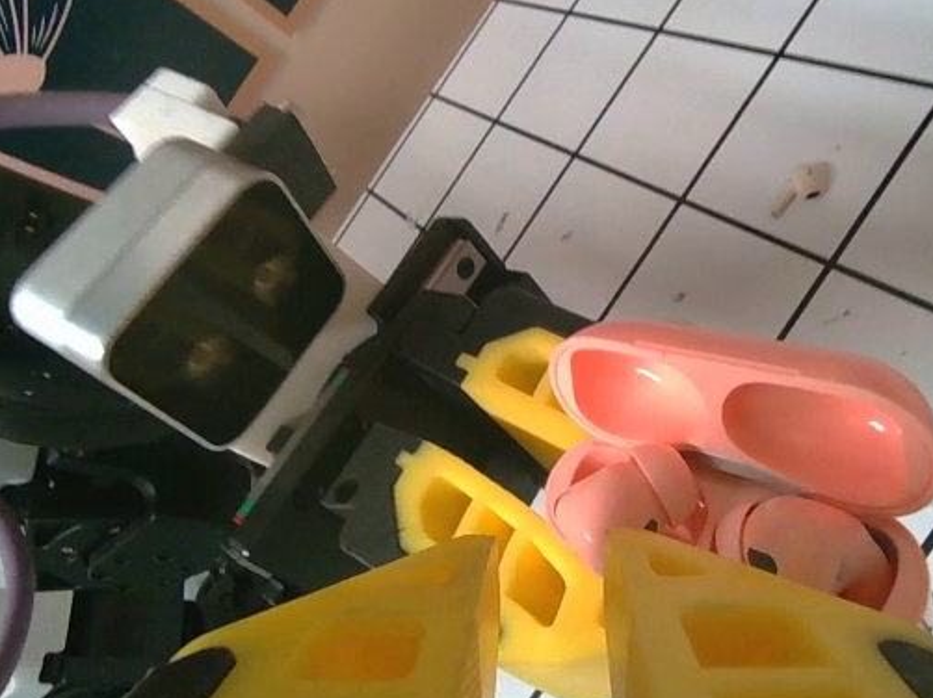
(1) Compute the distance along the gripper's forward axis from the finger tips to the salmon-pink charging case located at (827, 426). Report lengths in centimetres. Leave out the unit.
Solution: 1.4
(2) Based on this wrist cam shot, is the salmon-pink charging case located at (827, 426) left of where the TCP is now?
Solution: No.
